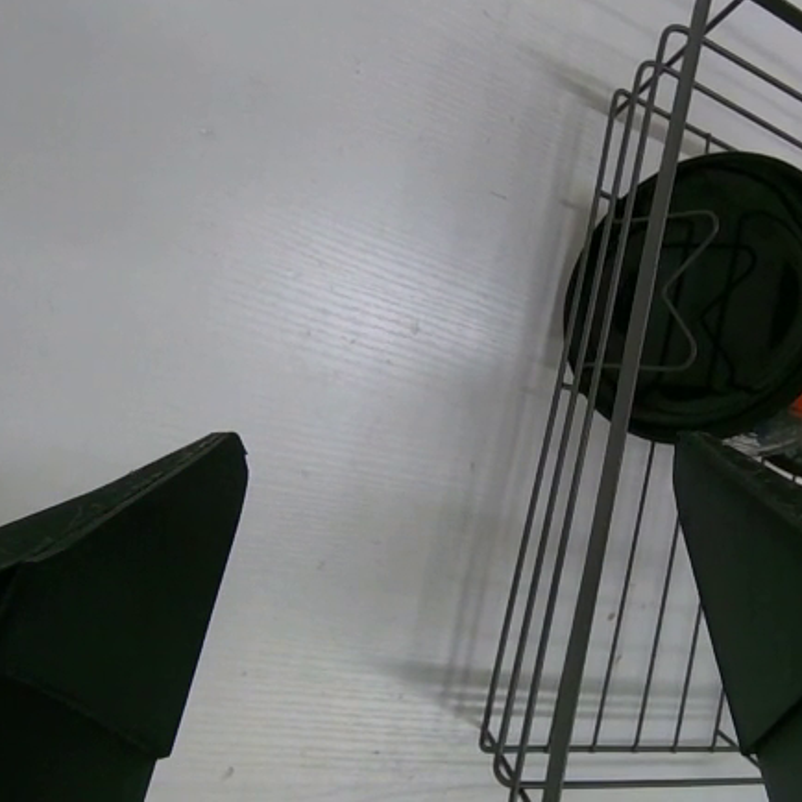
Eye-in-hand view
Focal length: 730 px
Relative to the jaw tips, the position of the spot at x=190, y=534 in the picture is lower.
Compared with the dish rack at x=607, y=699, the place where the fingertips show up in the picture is higher.
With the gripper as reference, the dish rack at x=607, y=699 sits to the right.
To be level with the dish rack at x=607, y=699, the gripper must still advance 1.4 in.
